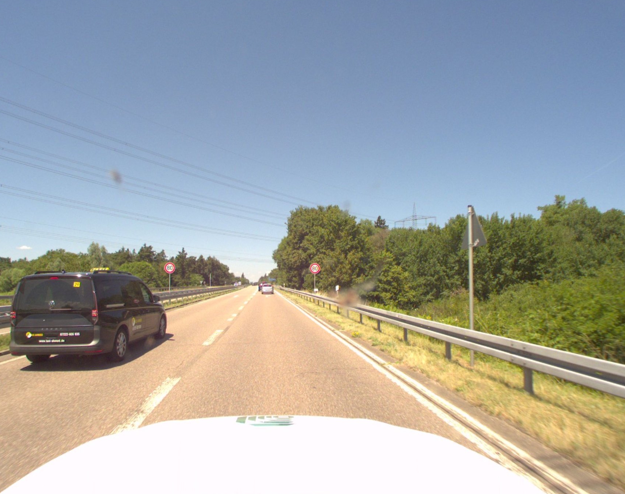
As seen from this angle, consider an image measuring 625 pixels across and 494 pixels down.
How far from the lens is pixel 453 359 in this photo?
6722 millimetres

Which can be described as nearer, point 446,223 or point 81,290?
point 81,290

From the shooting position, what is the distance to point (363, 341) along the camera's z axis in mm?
9191

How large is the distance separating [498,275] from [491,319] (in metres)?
53.8

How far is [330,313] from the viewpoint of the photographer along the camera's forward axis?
654 inches

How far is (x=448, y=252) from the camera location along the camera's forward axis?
6734 centimetres

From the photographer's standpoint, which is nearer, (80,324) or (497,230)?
(80,324)

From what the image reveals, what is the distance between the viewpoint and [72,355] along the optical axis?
4623 mm

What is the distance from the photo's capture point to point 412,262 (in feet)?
194

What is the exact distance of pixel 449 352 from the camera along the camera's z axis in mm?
7971

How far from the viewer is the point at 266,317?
1554 centimetres

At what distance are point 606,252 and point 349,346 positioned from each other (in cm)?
7422

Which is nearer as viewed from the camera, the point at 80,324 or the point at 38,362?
the point at 38,362

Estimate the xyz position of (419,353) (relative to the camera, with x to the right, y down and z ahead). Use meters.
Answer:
(2.08, 2.12, 7.37)

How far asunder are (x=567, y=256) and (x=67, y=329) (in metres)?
71.6

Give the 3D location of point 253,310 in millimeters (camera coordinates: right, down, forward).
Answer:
(-3420, 3551, 19701)

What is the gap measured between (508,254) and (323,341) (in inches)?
2255

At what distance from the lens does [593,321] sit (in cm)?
667

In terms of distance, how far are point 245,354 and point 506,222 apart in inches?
2529

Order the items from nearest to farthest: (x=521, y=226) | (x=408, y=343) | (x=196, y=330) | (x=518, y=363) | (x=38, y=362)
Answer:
(x=38, y=362), (x=518, y=363), (x=408, y=343), (x=196, y=330), (x=521, y=226)

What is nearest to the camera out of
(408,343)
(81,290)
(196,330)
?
(81,290)

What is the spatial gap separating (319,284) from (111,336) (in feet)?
121

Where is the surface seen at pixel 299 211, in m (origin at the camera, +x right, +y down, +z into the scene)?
(-2.67, -5.91, 61.58)
